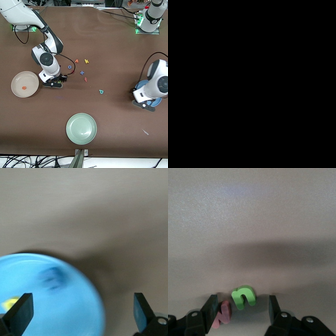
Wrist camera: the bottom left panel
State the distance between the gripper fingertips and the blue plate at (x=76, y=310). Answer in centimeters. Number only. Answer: 10.6
